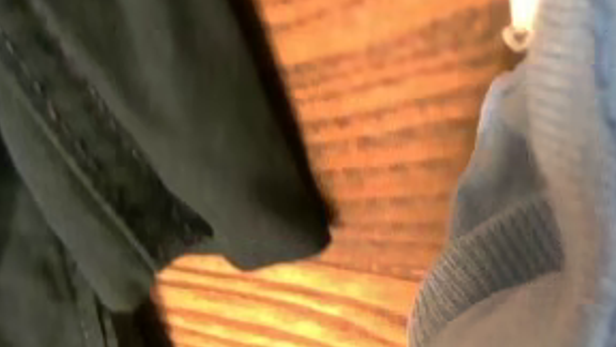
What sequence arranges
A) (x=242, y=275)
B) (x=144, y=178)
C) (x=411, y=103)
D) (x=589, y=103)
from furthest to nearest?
1. (x=242, y=275)
2. (x=144, y=178)
3. (x=411, y=103)
4. (x=589, y=103)

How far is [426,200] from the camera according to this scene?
0.11 meters

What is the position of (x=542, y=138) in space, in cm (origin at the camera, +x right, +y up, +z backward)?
(2.9, 0.5, -8.3)

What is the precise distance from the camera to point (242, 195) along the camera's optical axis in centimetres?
11.3

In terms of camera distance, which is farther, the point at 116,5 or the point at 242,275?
the point at 242,275

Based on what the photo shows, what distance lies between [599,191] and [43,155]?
0.09 metres

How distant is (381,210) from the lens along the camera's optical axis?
11.7 centimetres

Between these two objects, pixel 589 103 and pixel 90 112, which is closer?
pixel 589 103

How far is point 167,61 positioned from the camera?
0.343ft

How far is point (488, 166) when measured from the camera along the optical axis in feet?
0.31

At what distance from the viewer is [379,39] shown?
0.324 ft

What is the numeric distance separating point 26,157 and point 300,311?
59 mm

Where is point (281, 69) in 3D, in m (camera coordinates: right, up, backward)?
(-0.004, 0.016, -0.115)

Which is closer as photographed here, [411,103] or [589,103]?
[589,103]

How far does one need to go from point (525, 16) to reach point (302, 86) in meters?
0.04

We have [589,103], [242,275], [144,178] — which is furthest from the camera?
[242,275]

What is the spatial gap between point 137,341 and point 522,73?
13.7cm

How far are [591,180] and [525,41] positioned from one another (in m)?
0.02

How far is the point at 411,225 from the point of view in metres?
0.11

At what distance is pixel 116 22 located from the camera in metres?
0.10

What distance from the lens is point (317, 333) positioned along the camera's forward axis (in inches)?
5.90

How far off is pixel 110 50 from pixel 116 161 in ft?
0.07

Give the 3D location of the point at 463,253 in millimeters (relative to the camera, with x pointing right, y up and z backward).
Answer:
(23, -12, -99)
